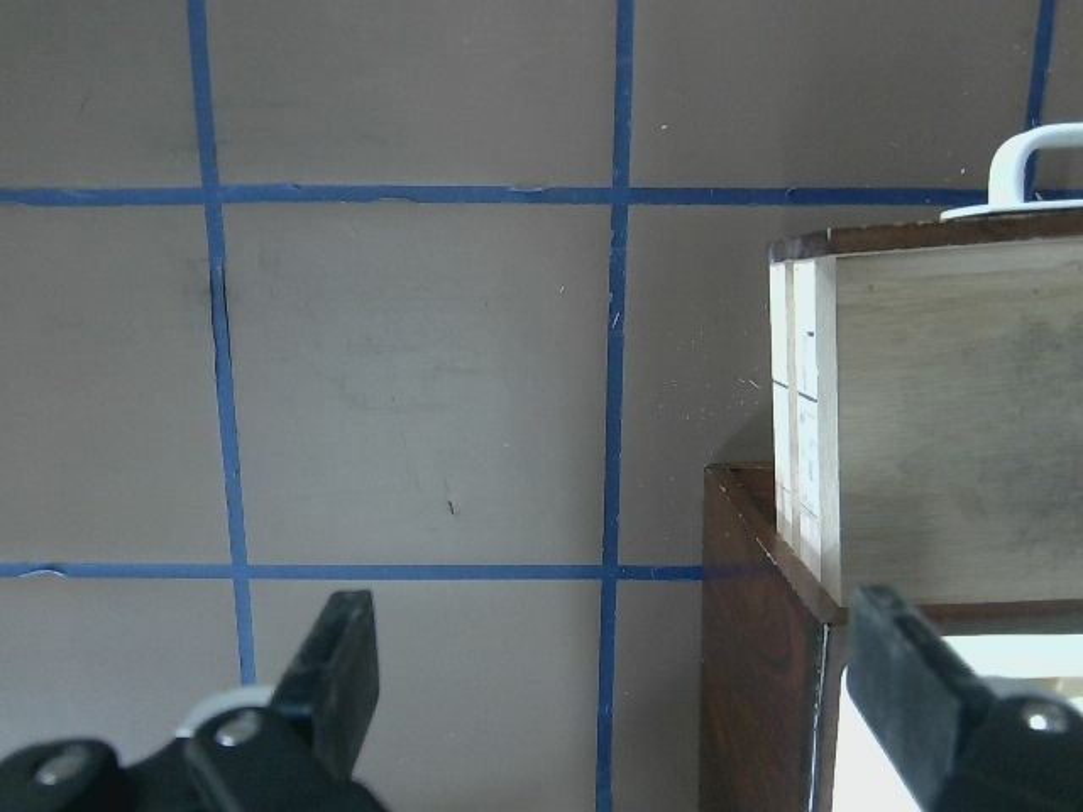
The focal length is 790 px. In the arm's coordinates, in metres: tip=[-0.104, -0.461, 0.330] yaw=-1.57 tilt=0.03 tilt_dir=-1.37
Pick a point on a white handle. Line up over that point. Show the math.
White handle: at (1055, 136)
Where the gripper would land: (571, 359)
Offset right in the image ~ 0.191 m
Offset up in the image ~ 0.109 m
Image right, in the arm's axes = (cos(yaw), sin(yaw)) = (cos(-1.57), sin(-1.57)) = (0.001, -1.000)
Image up, in the arm's axes = (-sin(yaw), cos(yaw)) = (1.000, 0.001)
Move = offset right * image right + offset up * image up = 0.191 * (0.001, -1.000) + 0.109 * (1.000, 0.001) = (0.109, -0.191) m
New position = tip + move = (-0.104, -0.461) + (0.109, -0.191) = (0.005, -0.652) m
Length of the move = sqrt(0.109**2 + (-0.191)**2) = 0.220 m
Lined up already (within 0.02 m)? 0.220 >= 0.02, so no
